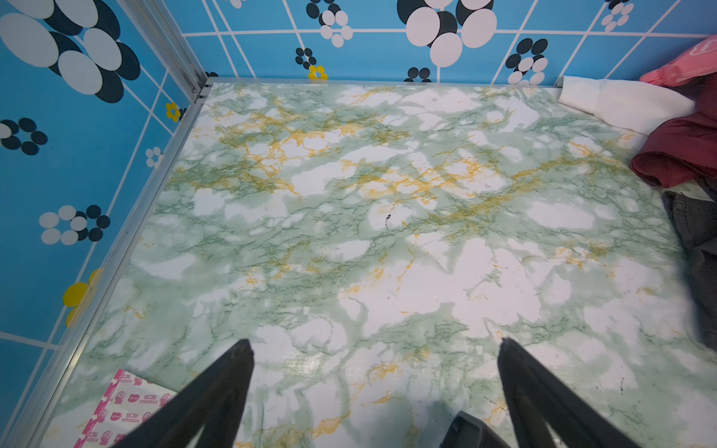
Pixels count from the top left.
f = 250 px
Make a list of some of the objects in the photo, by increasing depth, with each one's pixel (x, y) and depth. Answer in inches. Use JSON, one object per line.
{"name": "pink patterned packet", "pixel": [129, 400], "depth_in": 9.4}
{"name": "white cloth", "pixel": [638, 106], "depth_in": 16.0}

